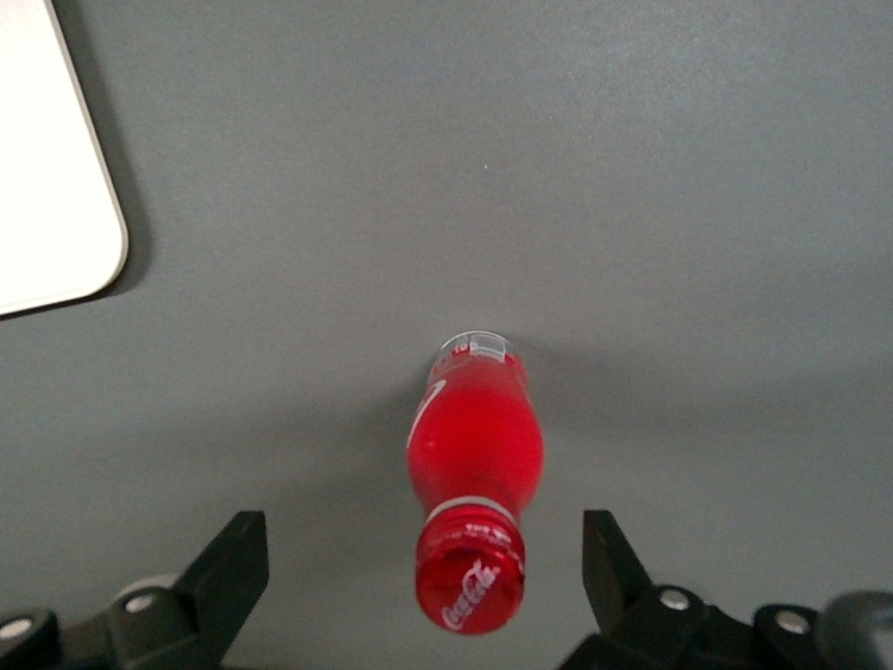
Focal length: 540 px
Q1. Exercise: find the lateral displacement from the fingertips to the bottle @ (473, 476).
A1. 1.6 centimetres to the right

